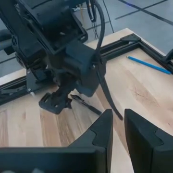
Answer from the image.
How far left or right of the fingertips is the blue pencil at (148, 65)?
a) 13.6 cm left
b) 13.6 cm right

b) 13.6 cm right

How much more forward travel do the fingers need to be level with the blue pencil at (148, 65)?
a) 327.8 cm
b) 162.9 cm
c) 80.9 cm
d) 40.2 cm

d) 40.2 cm

